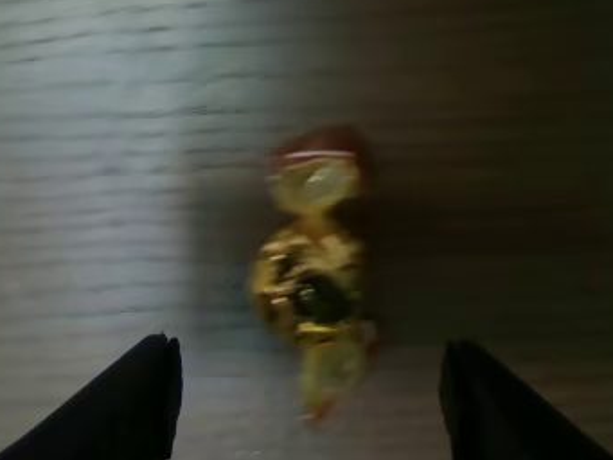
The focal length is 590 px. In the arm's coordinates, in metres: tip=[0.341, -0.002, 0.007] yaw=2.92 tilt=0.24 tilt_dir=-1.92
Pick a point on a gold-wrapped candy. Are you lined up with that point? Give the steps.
Gold-wrapped candy: pixel (313, 283)
Where the gripper would land: (319, 325)
Gap right in the picture ≈ -0.002 m
Gap up in the picture ≈ 0.008 m
Picture right, in the arm's axes = (cos(yaw), sin(yaw)) = (cos(2.92), sin(2.92)) = (-0.976, 0.220)
Picture up, in the arm's axes = (-sin(yaw), cos(yaw)) = (-0.220, -0.976)
Move = gap right × picture right + gap up × picture up = -0.002 × (-0.976, 0.220) + 0.008 × (-0.220, -0.976) = (0.000, -0.008) m
Target = tip + move = (0.341, -0.002) + (0.000, -0.008) = (0.341, -0.010) m
Length of the move = √(0.000² + (-0.008)²) = 0.008 m
Lined up (within 0.02 m)? 0.008 < 0.02, so yes
